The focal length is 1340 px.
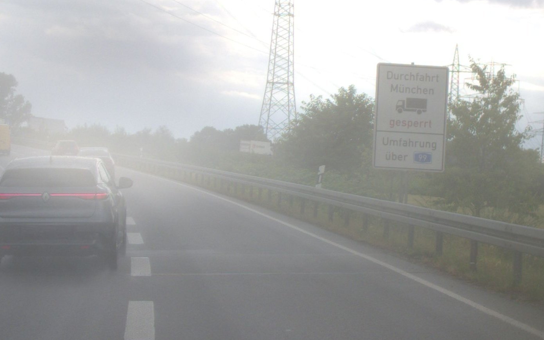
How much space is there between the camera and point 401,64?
29453 mm

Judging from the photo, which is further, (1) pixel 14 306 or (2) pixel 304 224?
(2) pixel 304 224

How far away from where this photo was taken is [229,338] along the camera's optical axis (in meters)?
11.4

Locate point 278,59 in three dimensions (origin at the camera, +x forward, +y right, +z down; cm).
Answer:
(2957, 14, -241)

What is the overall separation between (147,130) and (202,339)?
5167mm

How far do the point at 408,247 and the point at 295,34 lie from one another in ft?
25.9

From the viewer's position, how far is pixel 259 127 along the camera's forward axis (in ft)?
96.9

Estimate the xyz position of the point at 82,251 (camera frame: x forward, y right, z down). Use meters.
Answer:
(16.01, -2.26, 0.97)

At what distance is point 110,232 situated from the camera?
16.1 m

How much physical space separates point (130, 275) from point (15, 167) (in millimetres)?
1953

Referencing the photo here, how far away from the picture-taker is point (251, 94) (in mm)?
29548

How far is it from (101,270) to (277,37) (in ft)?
46.5

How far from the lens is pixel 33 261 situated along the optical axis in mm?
16026

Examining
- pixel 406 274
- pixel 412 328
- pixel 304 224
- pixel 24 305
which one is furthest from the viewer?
pixel 304 224

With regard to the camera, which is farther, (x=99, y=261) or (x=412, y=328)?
(x=99, y=261)

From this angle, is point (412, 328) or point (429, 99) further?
point (429, 99)

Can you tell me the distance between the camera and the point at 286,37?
96.5 feet

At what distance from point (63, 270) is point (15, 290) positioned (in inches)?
25.1

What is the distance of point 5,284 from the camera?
15938 mm

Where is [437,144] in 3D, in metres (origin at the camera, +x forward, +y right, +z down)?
(29.49, 3.62, -0.55)

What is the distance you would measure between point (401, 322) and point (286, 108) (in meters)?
17.3

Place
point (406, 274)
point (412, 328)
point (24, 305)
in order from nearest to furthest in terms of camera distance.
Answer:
1. point (412, 328)
2. point (24, 305)
3. point (406, 274)

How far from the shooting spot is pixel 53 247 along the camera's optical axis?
629 inches
